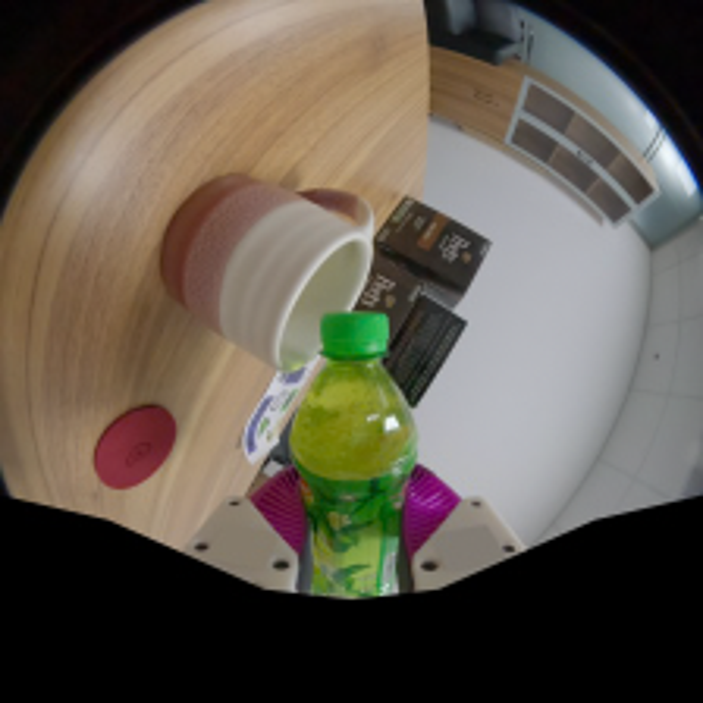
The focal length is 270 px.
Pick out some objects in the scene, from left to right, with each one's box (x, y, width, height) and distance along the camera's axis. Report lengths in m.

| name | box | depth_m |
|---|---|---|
| pink and white mug | [160, 173, 213, 197] | 0.089 |
| black coffee box | [355, 251, 69, 94] | 0.338 |
| black coffee box | [377, 198, 116, 110] | 0.345 |
| black coffee box | [383, 289, 85, 119] | 0.328 |

